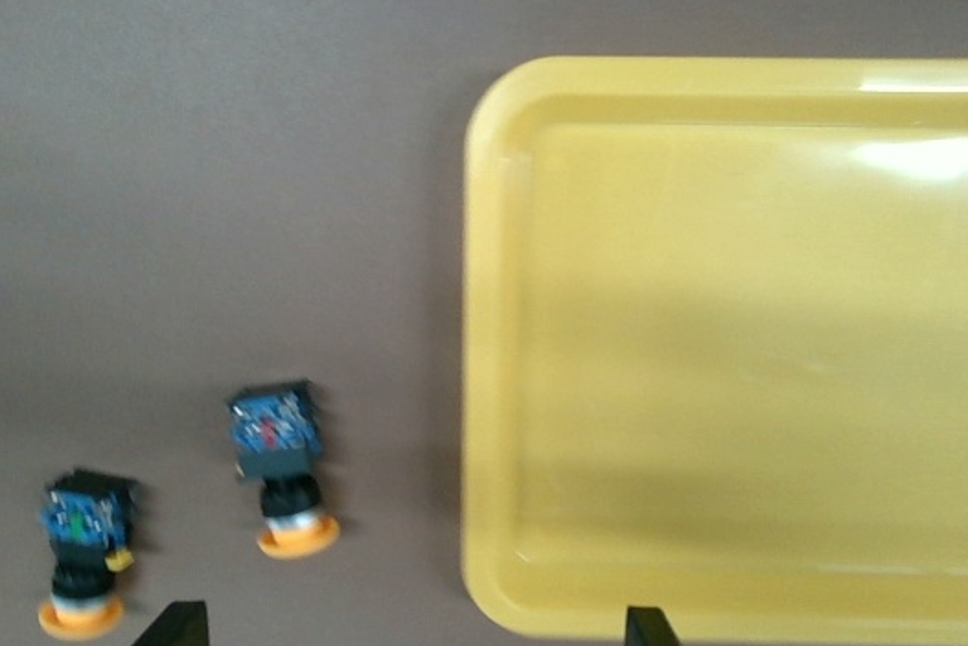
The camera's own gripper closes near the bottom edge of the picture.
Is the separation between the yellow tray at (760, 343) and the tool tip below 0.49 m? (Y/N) Y
